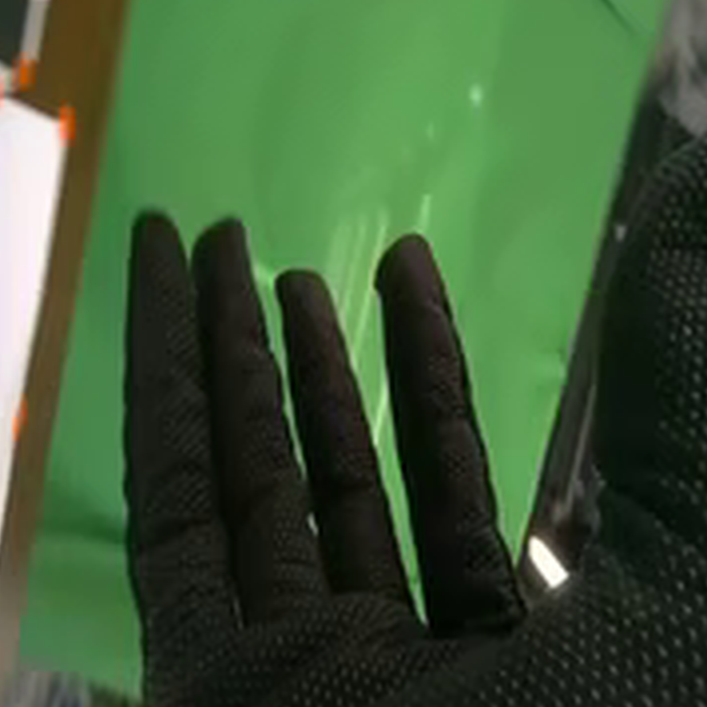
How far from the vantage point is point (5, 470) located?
354 mm

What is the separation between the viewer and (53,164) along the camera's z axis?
1.102 feet

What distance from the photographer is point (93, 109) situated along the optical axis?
0.384 meters

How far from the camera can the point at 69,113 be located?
34.5cm

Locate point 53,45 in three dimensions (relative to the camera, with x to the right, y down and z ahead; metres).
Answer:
(-0.212, -0.122, 0.308)

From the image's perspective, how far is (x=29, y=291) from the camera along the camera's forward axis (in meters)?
0.337

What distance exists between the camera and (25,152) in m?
0.299

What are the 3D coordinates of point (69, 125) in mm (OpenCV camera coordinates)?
(-226, -102, 348)

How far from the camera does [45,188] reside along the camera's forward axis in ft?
1.086

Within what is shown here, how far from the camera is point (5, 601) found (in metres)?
0.399

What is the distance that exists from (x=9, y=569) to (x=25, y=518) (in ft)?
0.089

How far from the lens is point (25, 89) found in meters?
0.286

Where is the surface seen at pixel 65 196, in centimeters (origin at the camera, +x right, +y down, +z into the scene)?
(-23.8, -7.3, 36.1)
